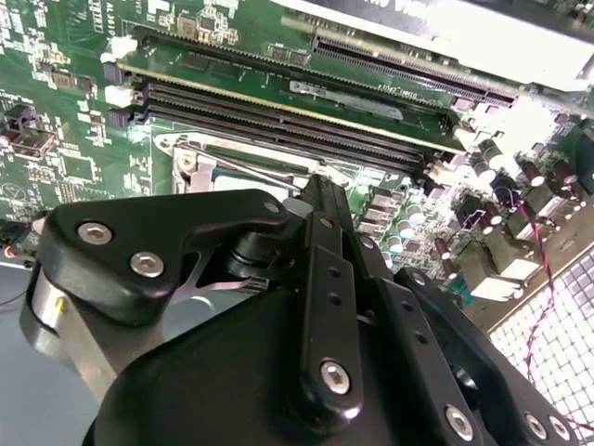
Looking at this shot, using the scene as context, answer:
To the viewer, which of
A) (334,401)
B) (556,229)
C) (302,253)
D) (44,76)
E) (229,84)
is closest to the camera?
(334,401)

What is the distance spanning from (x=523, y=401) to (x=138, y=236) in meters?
0.10

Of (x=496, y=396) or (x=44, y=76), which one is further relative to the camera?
(x=44, y=76)

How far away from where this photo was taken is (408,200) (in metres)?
0.21

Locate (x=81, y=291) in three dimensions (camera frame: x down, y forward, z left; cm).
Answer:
(1.4, 7.1, 4.2)

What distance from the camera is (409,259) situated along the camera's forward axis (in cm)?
24.1

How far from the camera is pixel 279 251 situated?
11.4cm

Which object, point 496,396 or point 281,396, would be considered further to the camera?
point 496,396

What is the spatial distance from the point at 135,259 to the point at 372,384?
0.05 meters

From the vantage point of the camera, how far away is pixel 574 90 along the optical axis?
3.56 inches

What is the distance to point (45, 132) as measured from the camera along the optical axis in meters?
0.18

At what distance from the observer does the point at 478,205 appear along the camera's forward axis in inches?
7.78

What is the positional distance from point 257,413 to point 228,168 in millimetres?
143

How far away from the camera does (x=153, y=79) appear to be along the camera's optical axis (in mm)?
158

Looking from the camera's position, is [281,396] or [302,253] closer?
[281,396]

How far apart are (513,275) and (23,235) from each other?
0.960ft

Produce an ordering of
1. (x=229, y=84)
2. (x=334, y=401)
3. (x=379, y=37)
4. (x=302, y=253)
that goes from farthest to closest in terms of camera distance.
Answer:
(x=229, y=84) → (x=302, y=253) → (x=379, y=37) → (x=334, y=401)

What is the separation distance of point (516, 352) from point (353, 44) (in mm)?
204

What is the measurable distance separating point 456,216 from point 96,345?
0.650ft

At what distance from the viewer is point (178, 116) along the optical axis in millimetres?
170

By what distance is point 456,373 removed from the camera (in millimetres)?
101

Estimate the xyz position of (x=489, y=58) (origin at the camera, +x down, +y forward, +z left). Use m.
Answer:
(-0.038, 0.084, -0.045)

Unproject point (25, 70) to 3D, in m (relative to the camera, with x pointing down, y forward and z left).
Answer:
(-0.066, 0.161, 0.120)
